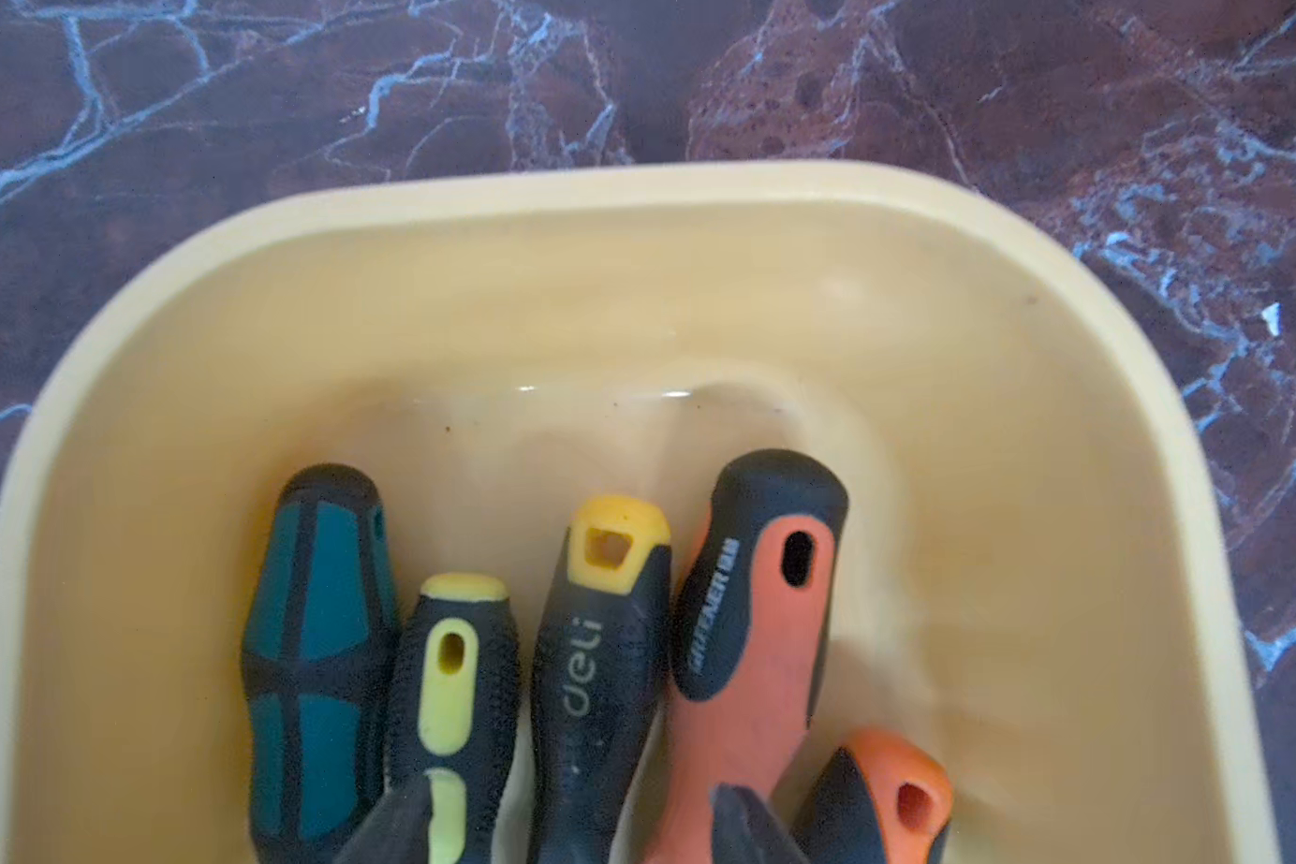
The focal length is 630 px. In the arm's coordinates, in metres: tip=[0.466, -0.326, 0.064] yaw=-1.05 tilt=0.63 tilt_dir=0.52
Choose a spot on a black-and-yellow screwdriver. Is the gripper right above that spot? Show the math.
Black-and-yellow screwdriver: at (597, 684)
Going straight down, the gripper lands at: (568, 770)
Error right in the image ≈ 0.006 m
Error up in the image ≈ 0.015 m
Image right, in the arm's axes = (cos(yaw), sin(yaw)) = (cos(-1.05), sin(-1.05)) = (0.498, -0.867)
Image up, in the arm's axes = (-sin(yaw), cos(yaw)) = (0.867, 0.498)
Move = error right · image right + error up · image up = 0.006 · (0.498, -0.867) + 0.015 · (0.867, 0.498) = (0.016, 0.002) m
Goal = tip + move = (0.466, -0.326) + (0.016, 0.002) = (0.482, -0.324) m
Length of the move = √(0.016² + 0.002²) = 0.016 m
Lined up (within 0.02 m)? 0.016 < 0.02, so yes
